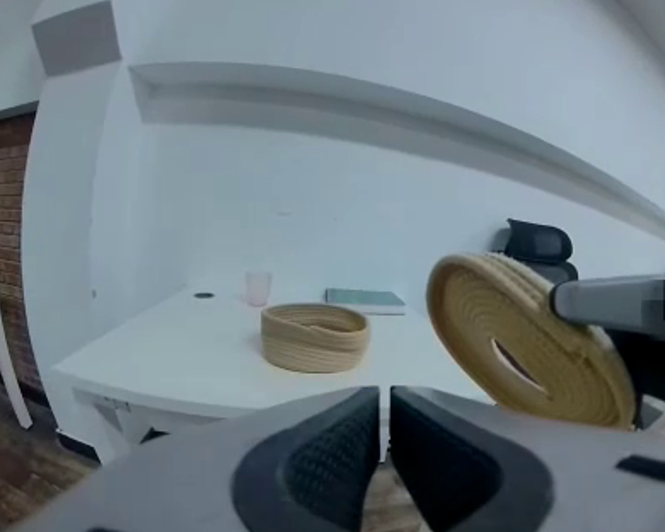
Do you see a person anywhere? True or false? False.
